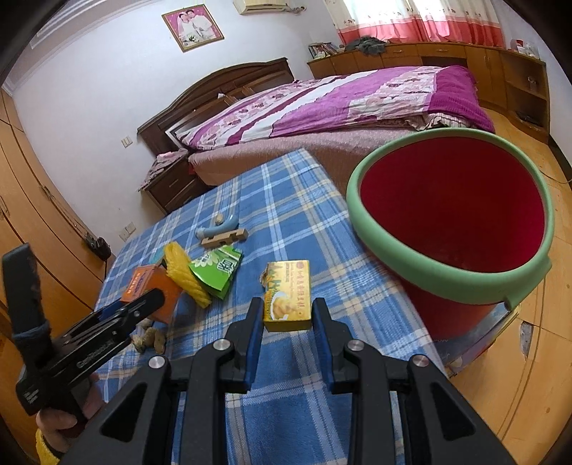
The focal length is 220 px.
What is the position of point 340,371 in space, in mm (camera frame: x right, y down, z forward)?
(19, 44, 68)

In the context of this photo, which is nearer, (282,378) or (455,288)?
(455,288)

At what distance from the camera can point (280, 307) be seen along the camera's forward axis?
0.118m

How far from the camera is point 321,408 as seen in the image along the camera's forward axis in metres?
0.119

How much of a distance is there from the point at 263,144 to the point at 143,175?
1404 mm

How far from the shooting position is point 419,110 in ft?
1.457

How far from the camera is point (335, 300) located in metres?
0.174

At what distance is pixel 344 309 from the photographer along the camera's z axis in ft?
0.541

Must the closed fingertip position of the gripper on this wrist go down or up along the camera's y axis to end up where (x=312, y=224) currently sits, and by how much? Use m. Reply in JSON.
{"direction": "up", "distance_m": 0.064}

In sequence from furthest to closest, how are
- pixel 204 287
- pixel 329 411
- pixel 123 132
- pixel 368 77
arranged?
pixel 123 132
pixel 368 77
pixel 204 287
pixel 329 411

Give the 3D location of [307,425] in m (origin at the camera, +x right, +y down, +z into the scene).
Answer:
(0.014, 0.119, 0.113)

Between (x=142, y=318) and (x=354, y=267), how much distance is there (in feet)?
0.624

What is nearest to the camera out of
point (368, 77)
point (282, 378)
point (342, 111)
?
point (282, 378)

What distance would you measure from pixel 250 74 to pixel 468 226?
271.1 centimetres

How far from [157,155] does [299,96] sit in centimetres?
136.6

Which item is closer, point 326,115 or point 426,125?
point 426,125

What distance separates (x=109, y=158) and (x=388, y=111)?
2.099m

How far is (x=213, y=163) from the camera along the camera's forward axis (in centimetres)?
134.1

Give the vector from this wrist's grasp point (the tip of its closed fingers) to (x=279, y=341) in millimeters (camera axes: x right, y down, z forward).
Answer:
(-7, 39, 38)

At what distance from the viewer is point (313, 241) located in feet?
0.755

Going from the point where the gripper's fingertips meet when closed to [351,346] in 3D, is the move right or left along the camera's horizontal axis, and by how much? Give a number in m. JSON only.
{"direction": "right", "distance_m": 0.024}

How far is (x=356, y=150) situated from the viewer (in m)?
0.622

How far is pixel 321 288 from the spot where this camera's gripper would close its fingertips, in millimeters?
65

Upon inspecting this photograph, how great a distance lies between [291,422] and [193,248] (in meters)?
0.283

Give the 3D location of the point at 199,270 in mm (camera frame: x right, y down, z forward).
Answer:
(-94, 23, 222)

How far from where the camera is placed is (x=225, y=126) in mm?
1549
